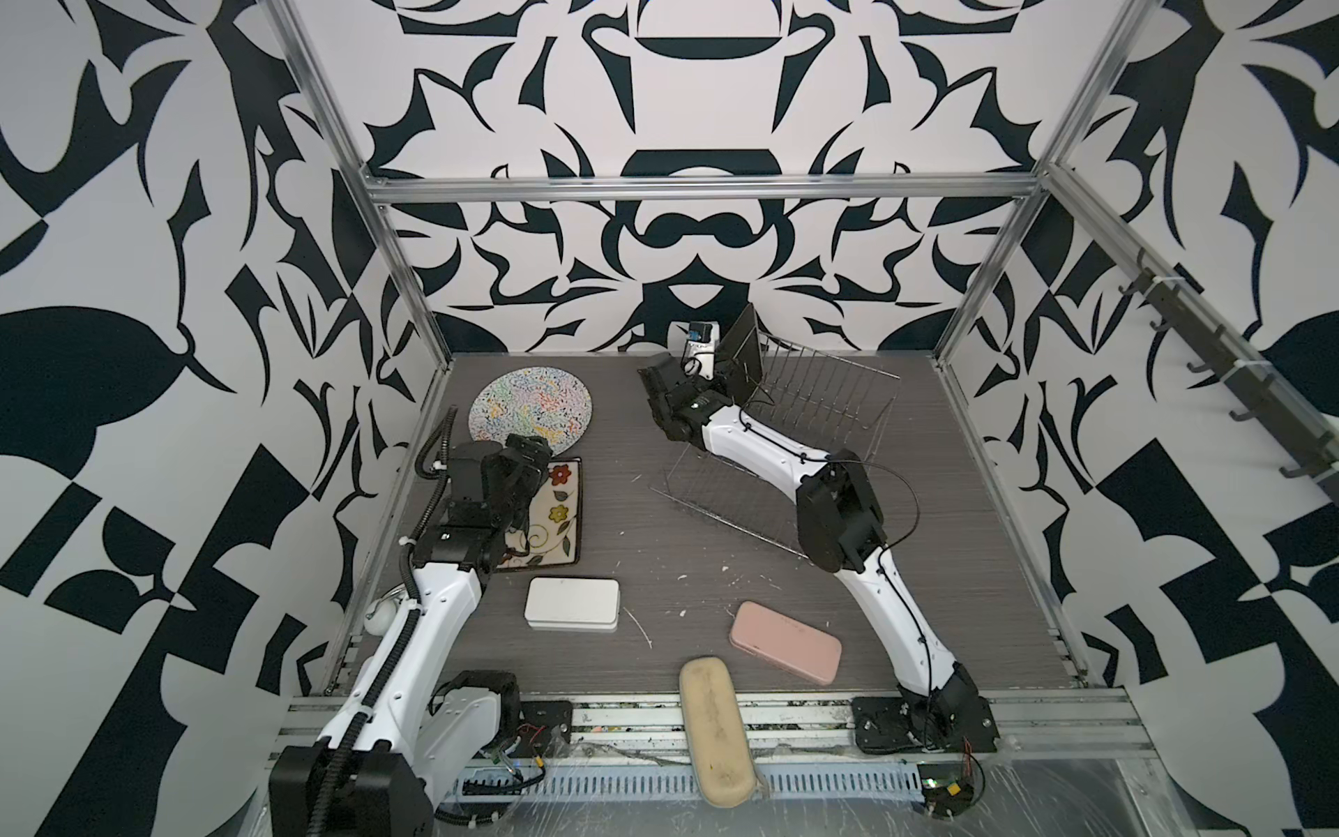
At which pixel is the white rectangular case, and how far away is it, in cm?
(554, 605), 81.7 cm
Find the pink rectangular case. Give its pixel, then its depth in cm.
(812, 651), 80.2 cm
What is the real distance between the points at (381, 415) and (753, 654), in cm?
80.8
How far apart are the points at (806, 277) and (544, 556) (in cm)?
77.8
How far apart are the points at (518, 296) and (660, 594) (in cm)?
70.5
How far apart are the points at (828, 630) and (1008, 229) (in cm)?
82.7
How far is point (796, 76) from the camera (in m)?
0.841
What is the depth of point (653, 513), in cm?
97.3
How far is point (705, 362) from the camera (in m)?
0.875
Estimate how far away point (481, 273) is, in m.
1.122
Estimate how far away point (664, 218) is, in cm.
102.8
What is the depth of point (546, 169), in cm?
95.1
